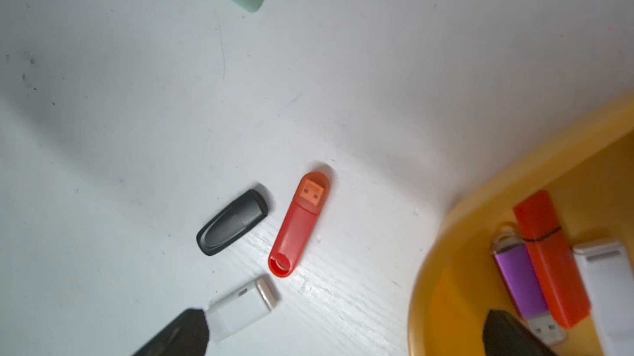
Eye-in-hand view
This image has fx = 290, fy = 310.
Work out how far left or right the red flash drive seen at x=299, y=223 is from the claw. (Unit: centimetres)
2.1 cm to the left
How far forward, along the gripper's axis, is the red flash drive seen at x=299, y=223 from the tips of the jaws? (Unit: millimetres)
69 mm
